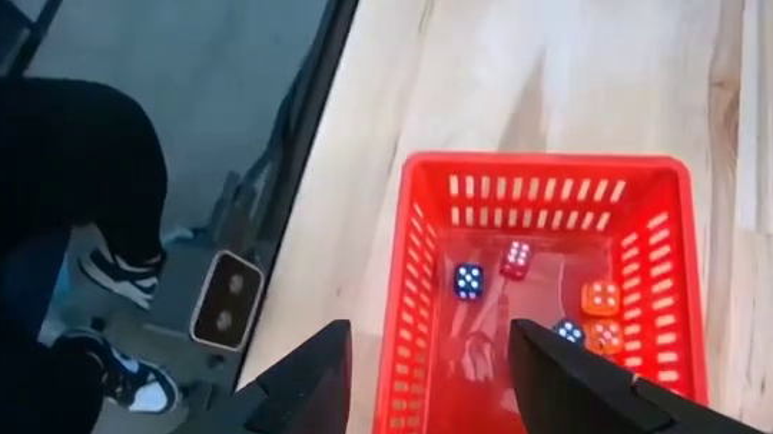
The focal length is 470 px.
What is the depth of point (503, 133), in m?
0.26
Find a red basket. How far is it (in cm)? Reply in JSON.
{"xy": [599, 208], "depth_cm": 21.3}
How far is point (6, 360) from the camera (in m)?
0.67
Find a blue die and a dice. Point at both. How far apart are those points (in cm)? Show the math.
Blue die: pixel (467, 275), depth ≈ 22.5 cm
Dice: pixel (601, 297), depth ≈ 21.2 cm
Offset across the image ≈ 6.0 cm
Depth offset = 22.5 − 21.2 = 1.3 cm
Straight-line distance = √(offset across the image² + depth offset²) = √(6.0² + 1.3²) = 6.1 cm
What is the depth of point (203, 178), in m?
1.25
